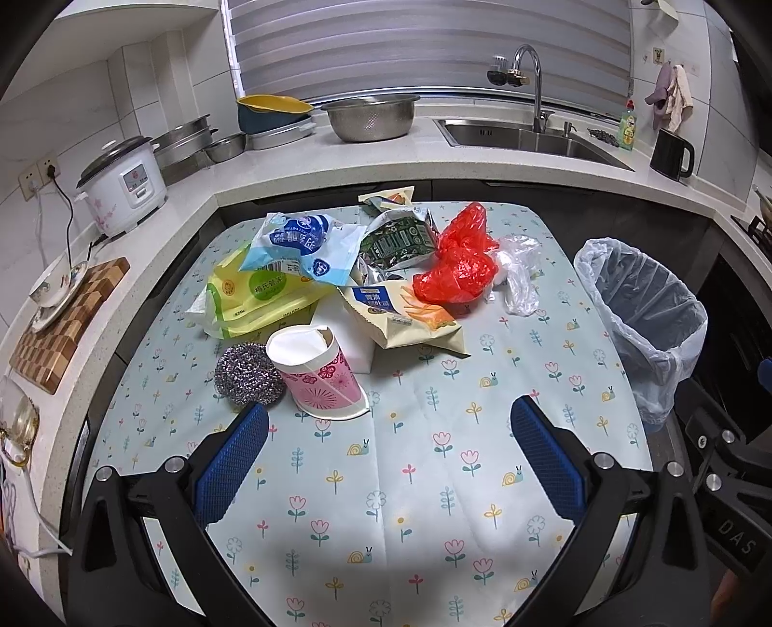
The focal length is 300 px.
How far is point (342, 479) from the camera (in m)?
0.221
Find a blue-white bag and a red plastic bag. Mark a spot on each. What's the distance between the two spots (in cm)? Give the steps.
Blue-white bag: pixel (323, 247), depth ~ 27.8 cm
Red plastic bag: pixel (462, 273), depth ~ 29.6 cm
Difference across the image ~ 14.1 cm
Depth difference = 29.6 - 27.8 = 1.8 cm
Total distance = sqrt(difference across the image**2 + depth difference**2) = sqrt(14.1**2 + 1.8**2) = 14.2 cm
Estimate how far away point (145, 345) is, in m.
0.360
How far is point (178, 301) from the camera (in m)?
0.425
